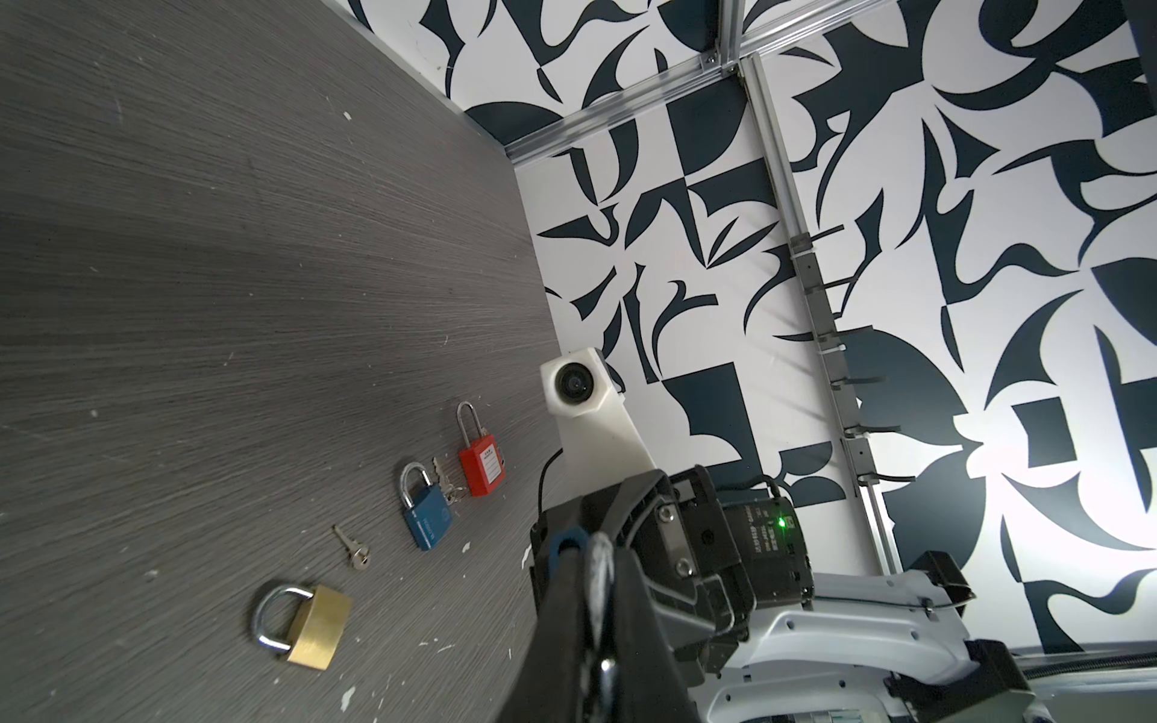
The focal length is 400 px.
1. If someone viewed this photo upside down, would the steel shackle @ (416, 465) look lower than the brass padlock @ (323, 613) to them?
yes
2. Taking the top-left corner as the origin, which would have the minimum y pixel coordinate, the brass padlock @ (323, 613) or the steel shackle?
the steel shackle
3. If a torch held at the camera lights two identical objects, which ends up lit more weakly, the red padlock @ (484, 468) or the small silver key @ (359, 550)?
the red padlock
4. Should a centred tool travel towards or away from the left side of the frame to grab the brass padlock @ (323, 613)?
towards
